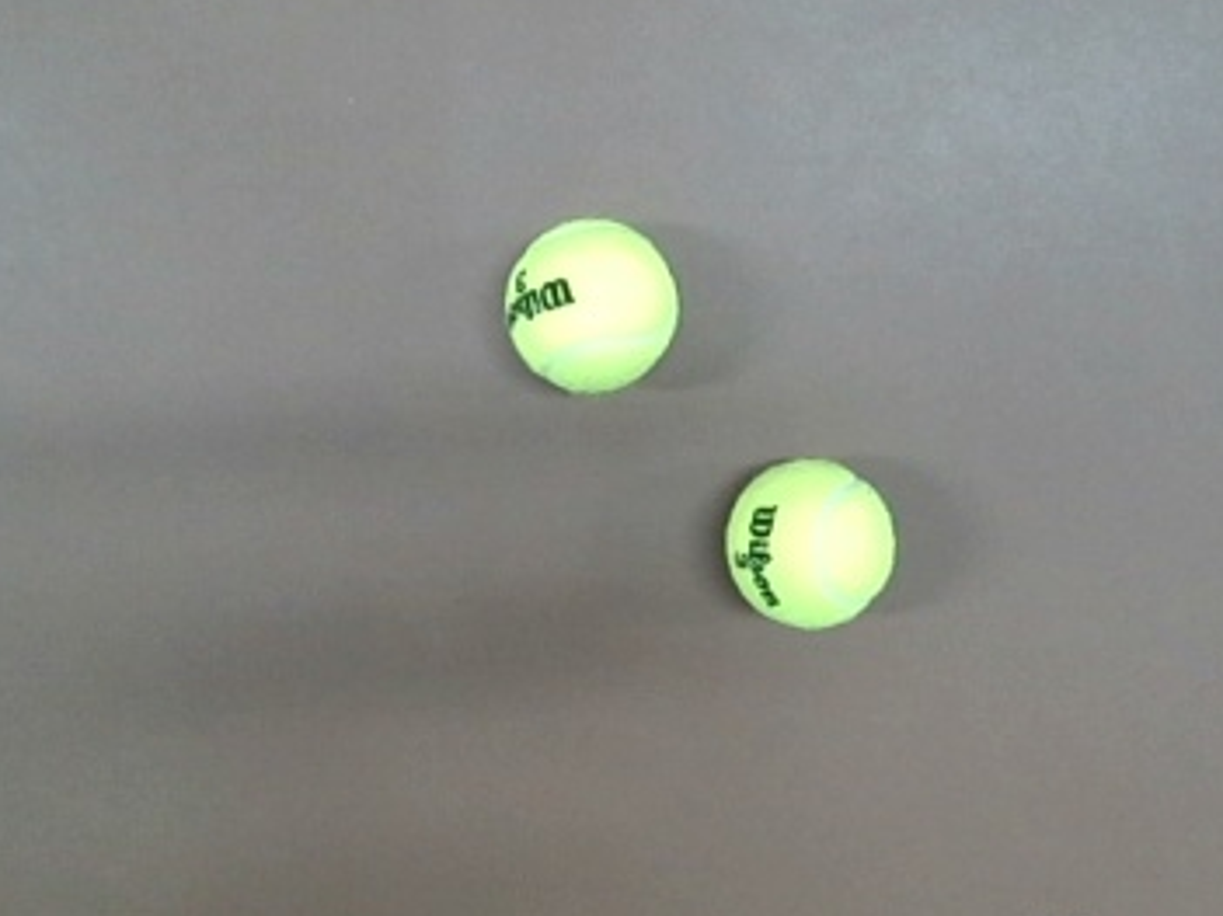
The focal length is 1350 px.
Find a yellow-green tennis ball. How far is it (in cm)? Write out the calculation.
Location: (590, 283)
Endpoints: (592, 221), (592, 391)
Size in the image = 391 - 221 = 170 px
Real size: about 6.5 cm
Distance from the camera = focal length * real size / size in the image = 1350 * 6.5 / 170 = 51.6 cm
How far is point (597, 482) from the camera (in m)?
0.583
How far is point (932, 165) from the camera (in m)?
0.557
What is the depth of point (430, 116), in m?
0.560
